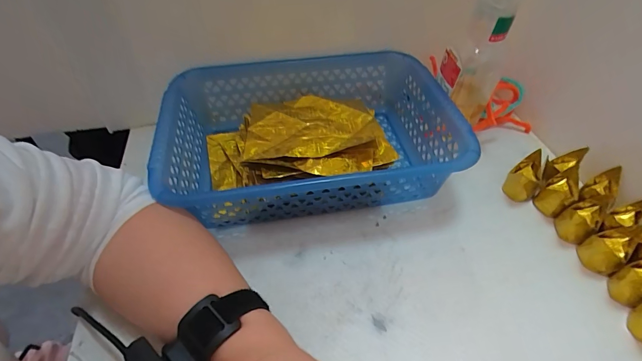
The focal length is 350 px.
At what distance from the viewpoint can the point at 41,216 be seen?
0.26 metres

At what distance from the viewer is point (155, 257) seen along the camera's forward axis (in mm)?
282

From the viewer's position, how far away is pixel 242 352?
0.787ft

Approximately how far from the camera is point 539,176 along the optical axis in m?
0.42

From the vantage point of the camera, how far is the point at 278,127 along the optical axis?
42.6 centimetres

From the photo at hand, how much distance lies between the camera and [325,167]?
37.3cm

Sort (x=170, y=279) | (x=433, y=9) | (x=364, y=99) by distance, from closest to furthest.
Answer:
(x=170, y=279), (x=433, y=9), (x=364, y=99)

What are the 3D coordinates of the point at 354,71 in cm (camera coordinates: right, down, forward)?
(4.7, -15.1, 49.3)

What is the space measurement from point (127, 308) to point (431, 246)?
29.2 centimetres

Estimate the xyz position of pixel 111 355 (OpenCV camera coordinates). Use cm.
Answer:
(-17.8, 14.9, 30.2)

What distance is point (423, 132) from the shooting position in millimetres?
446

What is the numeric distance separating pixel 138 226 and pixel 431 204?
0.30 m

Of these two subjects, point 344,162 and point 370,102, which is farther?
point 370,102

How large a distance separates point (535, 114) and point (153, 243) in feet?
1.75

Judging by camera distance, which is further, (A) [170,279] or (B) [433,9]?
(B) [433,9]

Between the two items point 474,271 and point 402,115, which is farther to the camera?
point 402,115

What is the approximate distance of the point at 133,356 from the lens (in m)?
0.26

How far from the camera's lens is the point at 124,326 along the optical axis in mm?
306

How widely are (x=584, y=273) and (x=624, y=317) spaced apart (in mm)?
46

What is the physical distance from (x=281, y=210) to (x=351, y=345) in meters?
0.14

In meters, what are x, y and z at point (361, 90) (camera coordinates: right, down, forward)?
(0.059, -0.130, 0.514)

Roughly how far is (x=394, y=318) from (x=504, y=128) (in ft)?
1.10

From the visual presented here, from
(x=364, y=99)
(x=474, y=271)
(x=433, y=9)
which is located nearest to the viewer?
(x=474, y=271)
